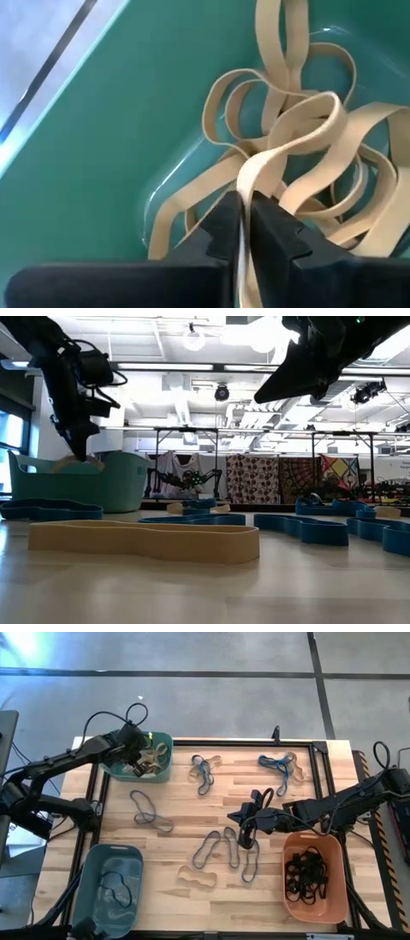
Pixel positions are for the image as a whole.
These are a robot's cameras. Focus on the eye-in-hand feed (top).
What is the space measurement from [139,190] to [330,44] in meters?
0.18

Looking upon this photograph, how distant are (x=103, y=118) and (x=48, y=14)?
188.9 centimetres

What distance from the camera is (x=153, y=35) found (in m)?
0.14

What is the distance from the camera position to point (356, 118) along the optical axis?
152mm

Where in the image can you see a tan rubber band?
[287, 140]

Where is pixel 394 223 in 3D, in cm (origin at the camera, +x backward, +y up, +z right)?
(-15.7, -4.2, 11.3)

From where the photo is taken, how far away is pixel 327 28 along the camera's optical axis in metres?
0.19

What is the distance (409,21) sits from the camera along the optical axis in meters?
0.15

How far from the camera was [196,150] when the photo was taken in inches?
9.09

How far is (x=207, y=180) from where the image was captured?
0.20 meters

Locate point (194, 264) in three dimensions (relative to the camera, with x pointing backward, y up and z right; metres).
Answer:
(-0.035, -0.014, -0.001)

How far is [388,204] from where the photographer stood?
0.16 metres

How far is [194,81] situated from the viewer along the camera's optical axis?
7.42 inches

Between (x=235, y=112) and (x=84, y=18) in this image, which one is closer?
(x=235, y=112)

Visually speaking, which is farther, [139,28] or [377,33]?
[377,33]

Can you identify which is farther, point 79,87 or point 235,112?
point 235,112

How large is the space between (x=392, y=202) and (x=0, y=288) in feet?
0.76

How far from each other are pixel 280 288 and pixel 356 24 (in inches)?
7.33
